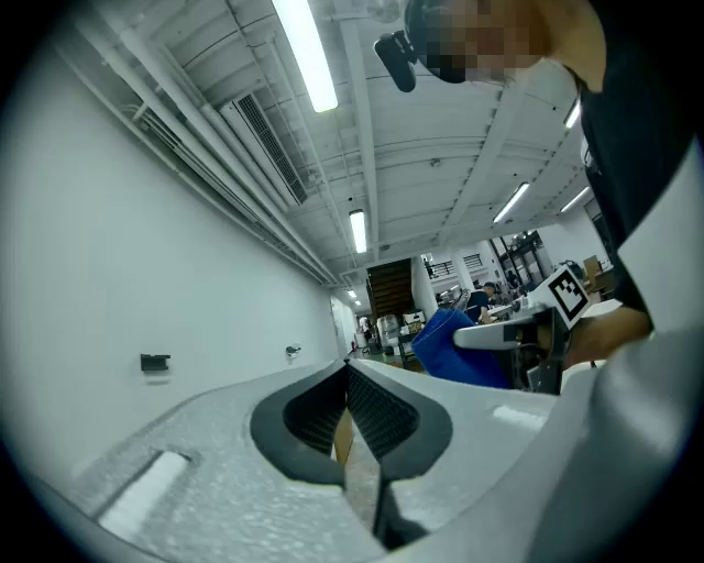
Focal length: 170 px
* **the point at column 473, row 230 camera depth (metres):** 3.8
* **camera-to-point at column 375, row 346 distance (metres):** 4.9
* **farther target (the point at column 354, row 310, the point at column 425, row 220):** point at column 354, row 310
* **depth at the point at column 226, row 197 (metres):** 1.5
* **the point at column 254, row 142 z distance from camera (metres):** 1.1
